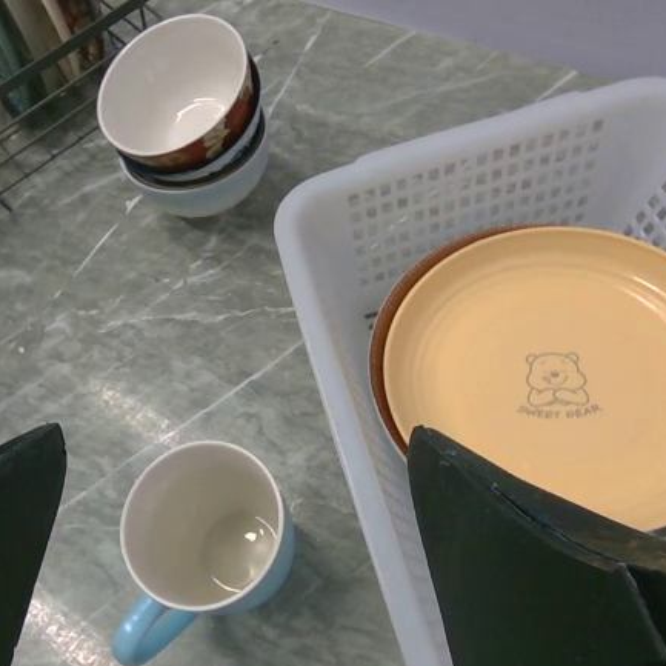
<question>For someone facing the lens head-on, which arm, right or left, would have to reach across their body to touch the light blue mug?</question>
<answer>left</answer>
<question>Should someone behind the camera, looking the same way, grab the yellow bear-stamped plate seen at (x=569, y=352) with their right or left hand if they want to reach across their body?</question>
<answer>left</answer>
